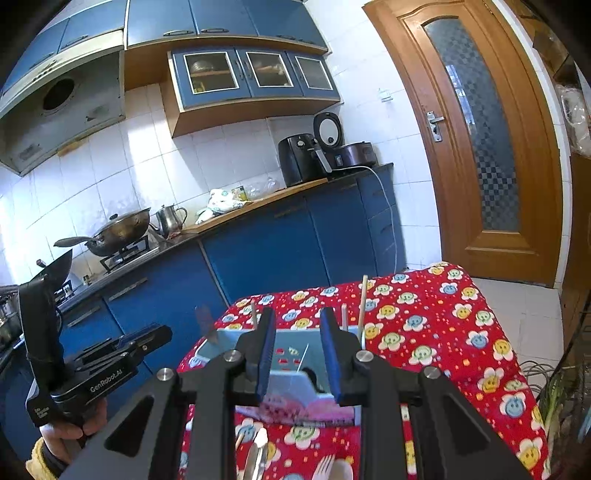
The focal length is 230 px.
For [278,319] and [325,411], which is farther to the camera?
[278,319]

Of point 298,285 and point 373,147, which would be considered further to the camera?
point 373,147

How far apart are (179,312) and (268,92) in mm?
1123

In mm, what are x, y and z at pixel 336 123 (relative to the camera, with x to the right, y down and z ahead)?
(281, -932, 1377)

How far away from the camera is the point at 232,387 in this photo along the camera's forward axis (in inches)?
2.65

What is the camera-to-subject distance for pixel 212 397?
0.057m

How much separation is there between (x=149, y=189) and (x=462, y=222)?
1760mm

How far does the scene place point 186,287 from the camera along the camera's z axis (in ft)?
2.188

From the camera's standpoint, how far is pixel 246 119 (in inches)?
47.40

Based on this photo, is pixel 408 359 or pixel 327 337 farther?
pixel 408 359

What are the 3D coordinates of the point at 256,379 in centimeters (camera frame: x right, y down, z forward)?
(-1.4, 4.4, 7.2)

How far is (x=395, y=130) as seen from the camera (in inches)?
45.86

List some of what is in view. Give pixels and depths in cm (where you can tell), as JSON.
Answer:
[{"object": "fork", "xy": [324, 465]}, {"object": "holder", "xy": [295, 355], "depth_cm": 25.4}, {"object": "knife", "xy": [255, 455]}]

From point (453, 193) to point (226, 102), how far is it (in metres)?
1.307

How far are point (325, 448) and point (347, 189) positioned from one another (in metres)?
1.076

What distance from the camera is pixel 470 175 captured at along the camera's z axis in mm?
920

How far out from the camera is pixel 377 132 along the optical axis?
126.2 cm

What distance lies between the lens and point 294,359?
257mm
